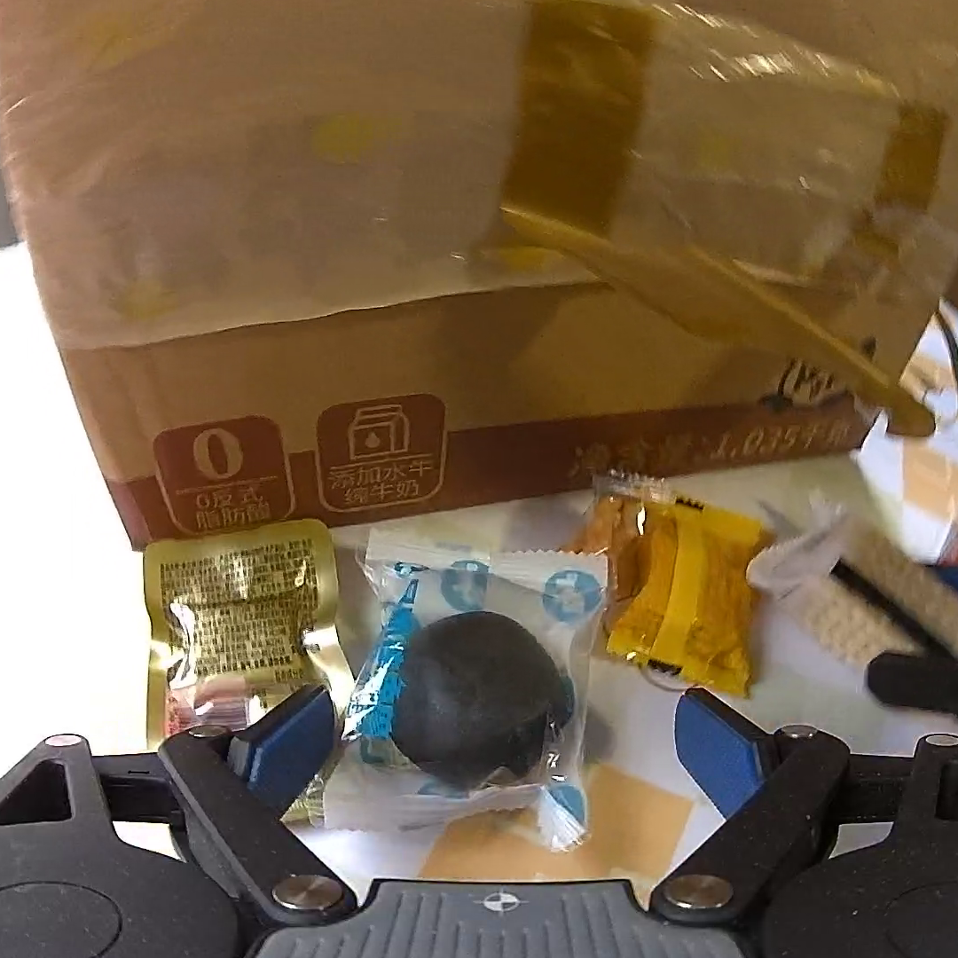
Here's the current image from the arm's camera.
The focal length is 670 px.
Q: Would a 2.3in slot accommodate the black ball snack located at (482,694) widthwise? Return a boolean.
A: True
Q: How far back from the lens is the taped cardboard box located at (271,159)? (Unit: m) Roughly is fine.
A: 0.11m.
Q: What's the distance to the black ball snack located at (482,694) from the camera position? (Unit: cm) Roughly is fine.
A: 14cm.
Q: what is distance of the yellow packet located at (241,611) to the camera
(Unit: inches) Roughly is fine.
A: 7in.
